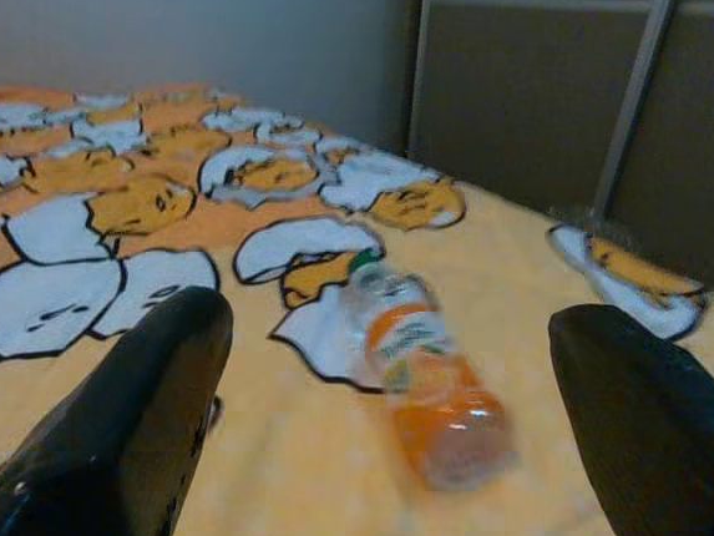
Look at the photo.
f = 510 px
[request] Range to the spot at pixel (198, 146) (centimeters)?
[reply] 74 cm
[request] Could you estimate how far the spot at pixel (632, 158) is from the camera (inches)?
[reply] 42 in
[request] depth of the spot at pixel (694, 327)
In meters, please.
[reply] 0.39 m
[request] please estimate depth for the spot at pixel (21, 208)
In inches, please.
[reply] 21 in
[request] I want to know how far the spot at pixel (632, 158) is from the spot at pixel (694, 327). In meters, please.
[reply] 0.80 m
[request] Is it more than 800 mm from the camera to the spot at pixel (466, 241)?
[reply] nope
